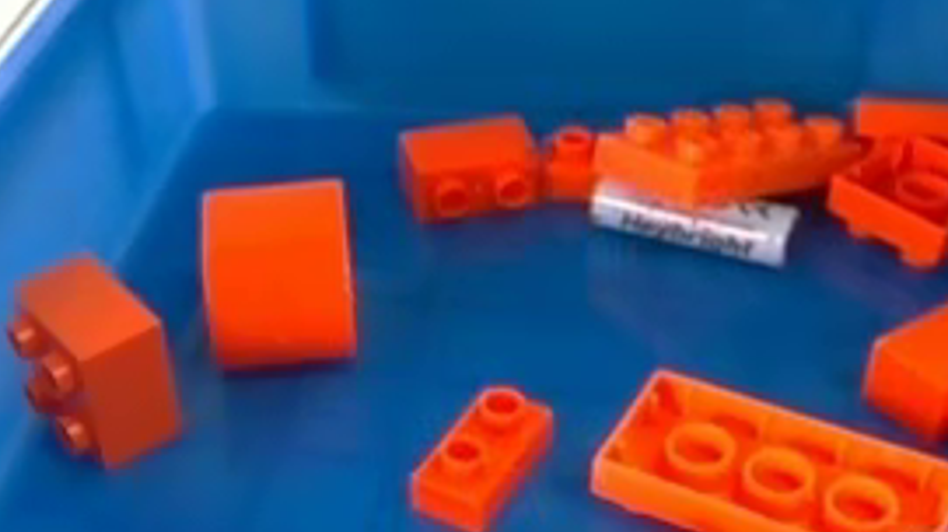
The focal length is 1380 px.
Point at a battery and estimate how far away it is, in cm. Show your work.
Pixel: (746, 232)
Edge pixels: (594, 211), (788, 235)
Apparent size = sqrt((788 - 594)^2 + (235 - 211)^2) = 195 px
Physical size: about 4.3 cm
Distance = focal length * physical size / apparent size = 1380 * 4.3 / 195 = 30.4 cm
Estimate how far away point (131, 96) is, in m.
0.34
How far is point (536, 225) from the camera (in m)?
0.33
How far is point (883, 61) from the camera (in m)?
0.33
